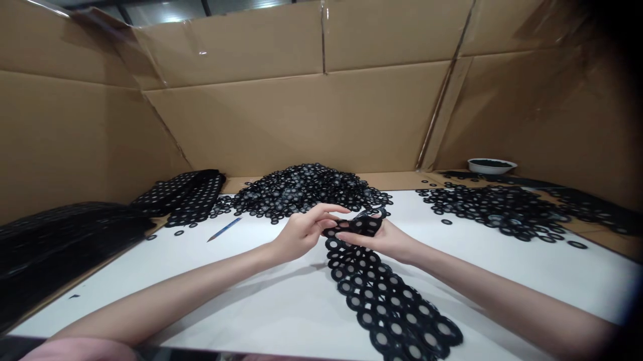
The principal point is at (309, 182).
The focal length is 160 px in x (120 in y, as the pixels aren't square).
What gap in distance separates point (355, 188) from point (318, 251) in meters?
0.27

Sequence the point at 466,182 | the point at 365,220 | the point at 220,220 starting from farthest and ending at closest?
the point at 466,182
the point at 220,220
the point at 365,220

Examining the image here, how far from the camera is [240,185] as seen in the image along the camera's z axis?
623 mm

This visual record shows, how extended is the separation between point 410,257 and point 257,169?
0.64 meters

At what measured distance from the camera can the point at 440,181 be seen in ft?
1.77

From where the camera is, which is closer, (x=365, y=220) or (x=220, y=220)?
(x=365, y=220)

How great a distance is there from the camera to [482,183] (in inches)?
19.77

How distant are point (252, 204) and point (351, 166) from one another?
43.3cm

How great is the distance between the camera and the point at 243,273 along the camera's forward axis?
0.20 meters

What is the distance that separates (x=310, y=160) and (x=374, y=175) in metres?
0.27

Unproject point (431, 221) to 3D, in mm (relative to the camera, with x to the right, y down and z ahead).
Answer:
(280, 120, 366)

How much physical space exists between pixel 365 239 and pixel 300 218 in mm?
97

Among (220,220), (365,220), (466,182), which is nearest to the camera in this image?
(365,220)

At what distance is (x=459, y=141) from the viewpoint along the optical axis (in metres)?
0.56

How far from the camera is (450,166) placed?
619 millimetres

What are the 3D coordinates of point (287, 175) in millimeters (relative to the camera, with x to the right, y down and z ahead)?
(-76, -30, 536)

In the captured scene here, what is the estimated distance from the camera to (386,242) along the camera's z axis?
208 mm

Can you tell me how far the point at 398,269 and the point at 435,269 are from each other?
3.28 inches

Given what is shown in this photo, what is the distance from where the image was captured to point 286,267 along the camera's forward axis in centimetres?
26.8

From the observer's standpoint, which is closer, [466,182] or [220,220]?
[220,220]

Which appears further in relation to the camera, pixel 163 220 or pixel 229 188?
pixel 229 188

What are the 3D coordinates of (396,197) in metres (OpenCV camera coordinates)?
(0.256, 0.061, 0.470)

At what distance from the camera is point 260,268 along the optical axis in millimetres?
207
